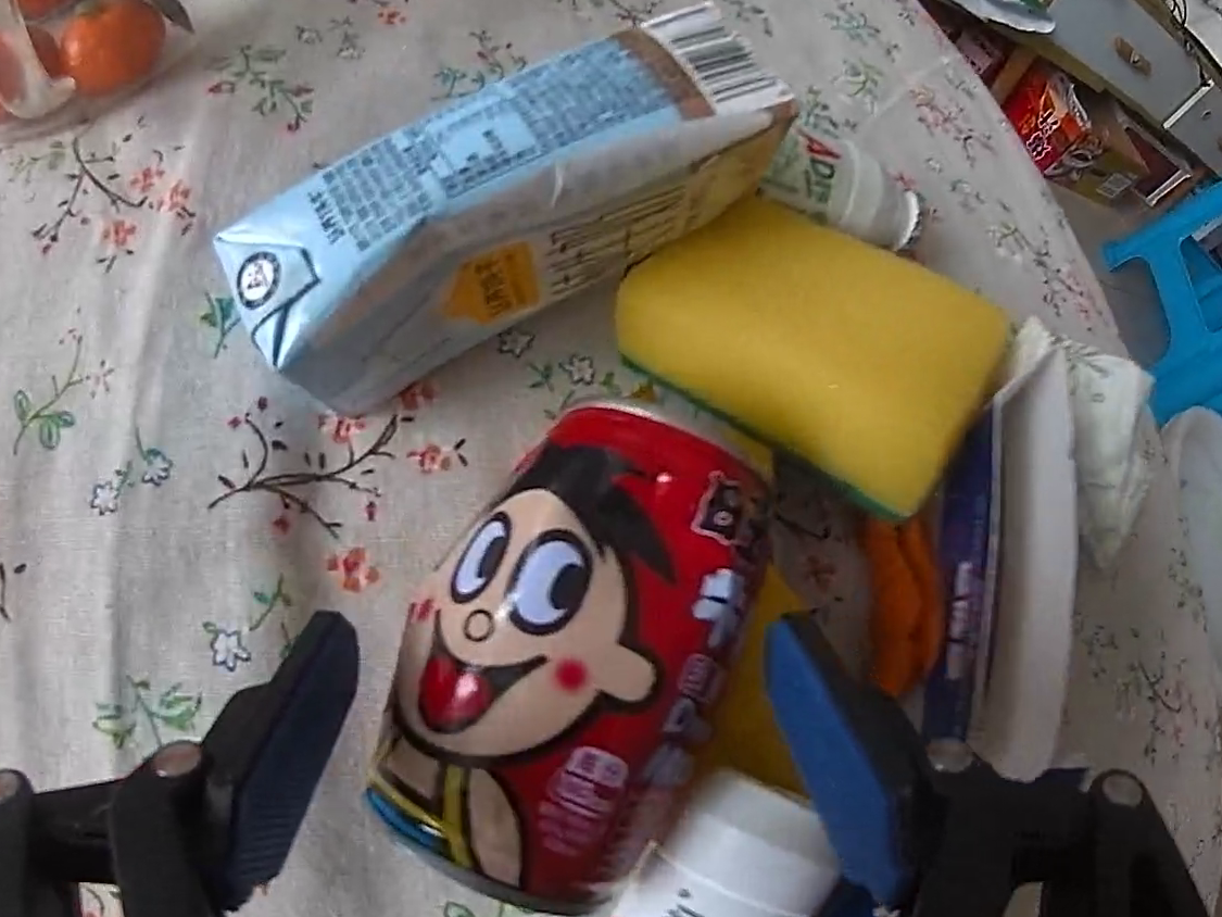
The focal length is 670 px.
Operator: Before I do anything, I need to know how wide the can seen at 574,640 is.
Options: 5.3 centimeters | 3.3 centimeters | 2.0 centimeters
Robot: 5.3 centimeters
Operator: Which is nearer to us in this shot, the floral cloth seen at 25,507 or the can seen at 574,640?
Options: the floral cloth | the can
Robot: the can
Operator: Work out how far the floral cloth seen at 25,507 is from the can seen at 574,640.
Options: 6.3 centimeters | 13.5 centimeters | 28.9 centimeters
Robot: 13.5 centimeters
